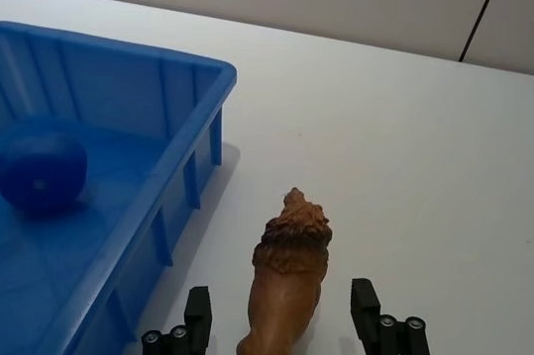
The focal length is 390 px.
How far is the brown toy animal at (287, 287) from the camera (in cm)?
16.9
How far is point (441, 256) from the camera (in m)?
0.255
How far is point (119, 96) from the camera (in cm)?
28.1
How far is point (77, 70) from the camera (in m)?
0.273
